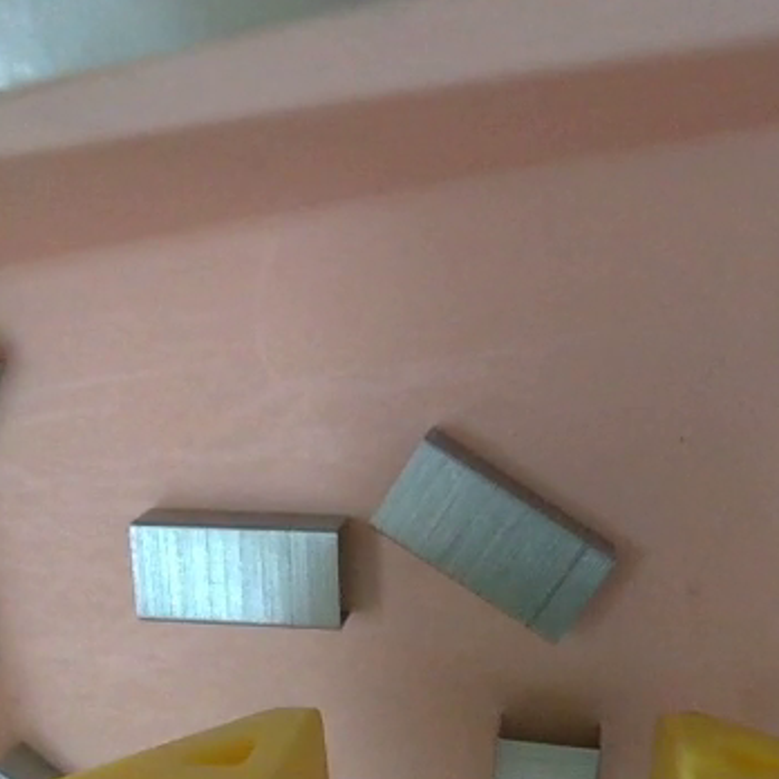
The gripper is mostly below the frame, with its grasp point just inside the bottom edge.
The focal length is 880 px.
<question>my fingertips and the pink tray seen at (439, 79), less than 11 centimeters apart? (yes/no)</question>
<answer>Yes.</answer>
